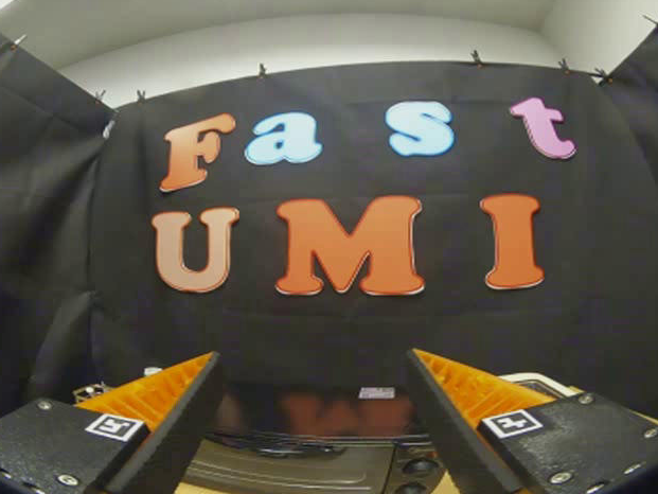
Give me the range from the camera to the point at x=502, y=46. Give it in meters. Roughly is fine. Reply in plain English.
Roughly 2.0 meters.
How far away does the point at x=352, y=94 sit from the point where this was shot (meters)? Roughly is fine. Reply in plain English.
About 1.0 meters from the camera.
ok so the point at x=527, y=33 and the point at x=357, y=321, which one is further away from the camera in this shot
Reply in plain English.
The point at x=527, y=33 is further.
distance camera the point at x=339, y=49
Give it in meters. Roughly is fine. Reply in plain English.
Roughly 2.0 meters.
